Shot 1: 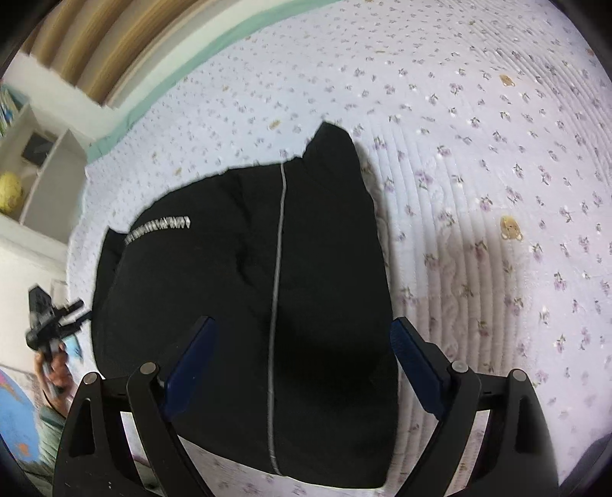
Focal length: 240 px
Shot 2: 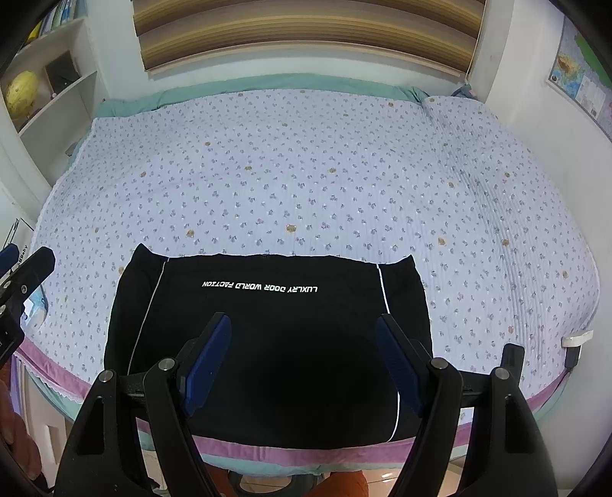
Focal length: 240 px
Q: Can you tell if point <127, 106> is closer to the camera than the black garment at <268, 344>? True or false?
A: False
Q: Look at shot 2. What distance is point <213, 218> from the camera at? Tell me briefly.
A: 53.0 cm from the camera.
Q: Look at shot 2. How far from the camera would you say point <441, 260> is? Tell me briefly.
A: About 47.5 cm from the camera.
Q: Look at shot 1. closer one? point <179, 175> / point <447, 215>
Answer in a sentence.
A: Pretty sure it's point <447, 215>.
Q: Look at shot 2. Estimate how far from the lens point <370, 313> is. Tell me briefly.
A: 34.7 cm or so.
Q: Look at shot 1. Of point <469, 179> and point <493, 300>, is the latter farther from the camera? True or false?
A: False
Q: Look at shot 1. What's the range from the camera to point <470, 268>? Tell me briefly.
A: Close to 16.4 cm.
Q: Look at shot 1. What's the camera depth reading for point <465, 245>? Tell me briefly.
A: Close to 17.0 cm.
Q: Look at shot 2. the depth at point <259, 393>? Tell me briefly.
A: Estimated at 27.1 cm.
